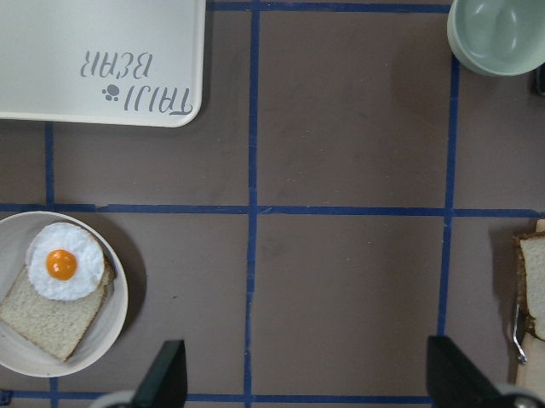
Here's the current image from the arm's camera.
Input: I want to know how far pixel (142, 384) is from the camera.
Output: 11.5 centimetres
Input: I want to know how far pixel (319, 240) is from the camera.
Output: 48.0 centimetres
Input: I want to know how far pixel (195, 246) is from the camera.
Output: 48.1 centimetres
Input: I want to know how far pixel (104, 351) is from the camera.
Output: 46.5 centimetres
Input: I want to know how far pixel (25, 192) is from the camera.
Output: 47.7 centimetres
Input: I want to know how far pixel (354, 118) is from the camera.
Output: 46.8 centimetres
